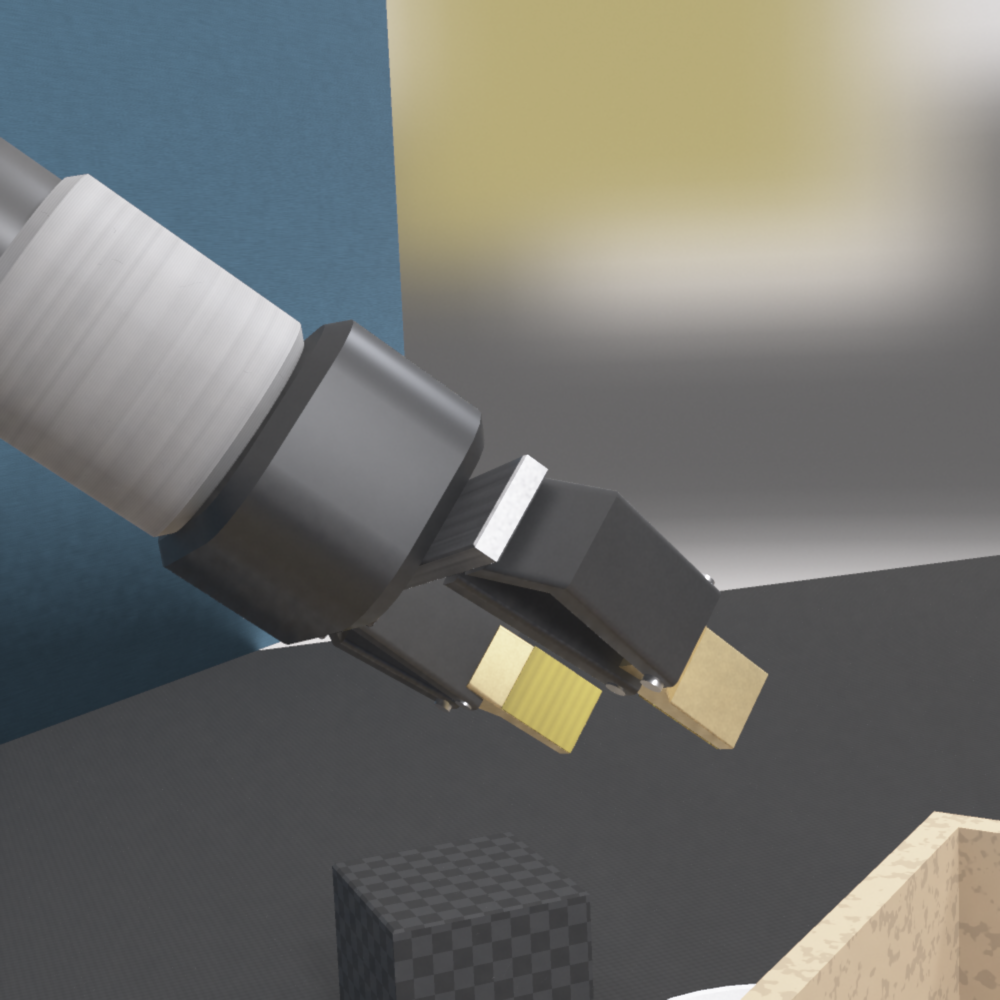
Say whether point (x=510, y=873) is located less than 4.4 metres from the camera that shot this. yep
delta depth point (x=763, y=820) vs point (x=962, y=963)? approximately 2.76 metres
camera to point (x=122, y=18) distance pls approximately 4.21 metres
distance camera point (x=180, y=981) approximately 2.51 metres
Can you tell how far point (x=583, y=578) is from the camera? approximately 0.30 metres
